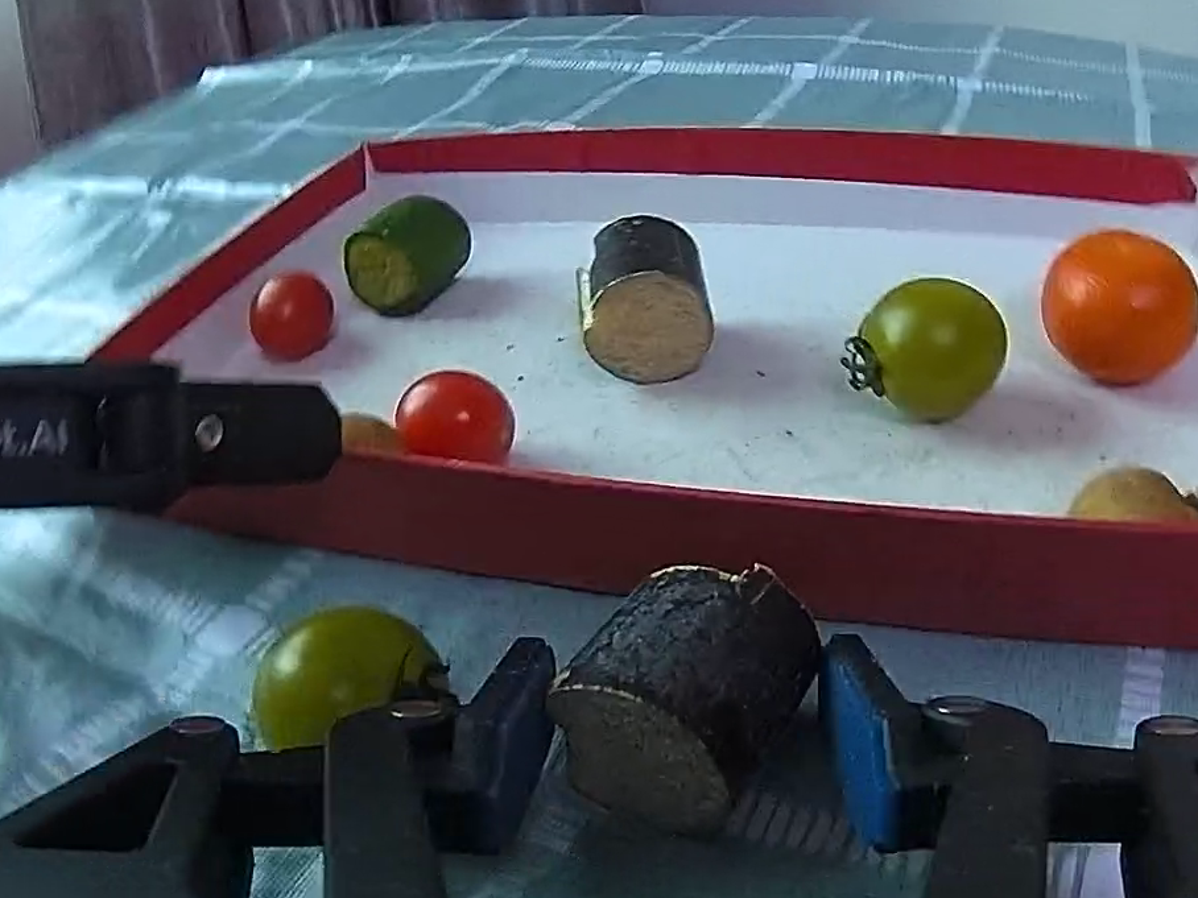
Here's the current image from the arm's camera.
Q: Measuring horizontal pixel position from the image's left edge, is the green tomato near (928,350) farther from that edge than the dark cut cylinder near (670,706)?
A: Yes.
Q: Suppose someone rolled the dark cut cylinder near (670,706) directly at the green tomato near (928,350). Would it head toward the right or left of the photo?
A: Right.
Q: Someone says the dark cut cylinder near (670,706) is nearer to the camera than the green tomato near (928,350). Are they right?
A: Yes.
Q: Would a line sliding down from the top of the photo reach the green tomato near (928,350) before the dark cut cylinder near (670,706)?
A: Yes.
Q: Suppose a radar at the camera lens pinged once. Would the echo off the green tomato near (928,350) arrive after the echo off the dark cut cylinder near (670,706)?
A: Yes.
